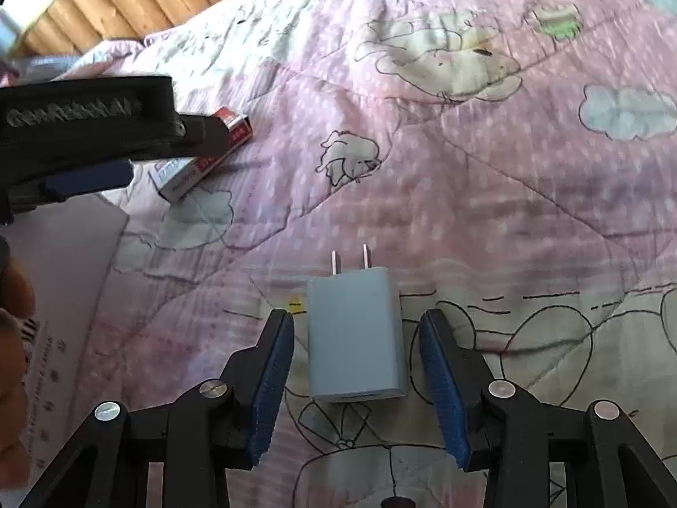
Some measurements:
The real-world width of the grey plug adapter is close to 3 cm.
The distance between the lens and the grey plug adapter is 11 cm.
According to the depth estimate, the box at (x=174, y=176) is 20 cm from the camera.
